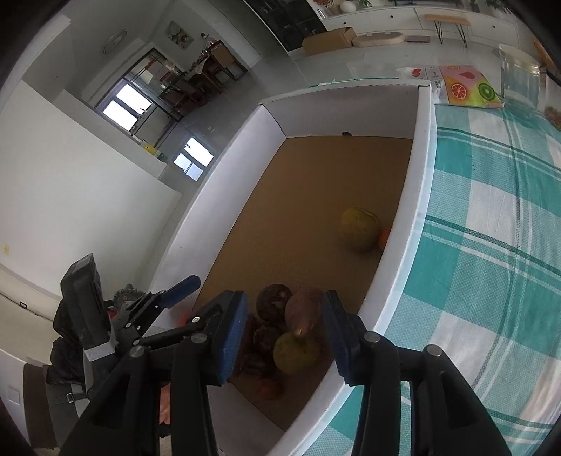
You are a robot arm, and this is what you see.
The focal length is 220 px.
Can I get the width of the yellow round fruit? 4.9 centimeters
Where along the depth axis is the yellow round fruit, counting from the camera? 22.8 centimeters
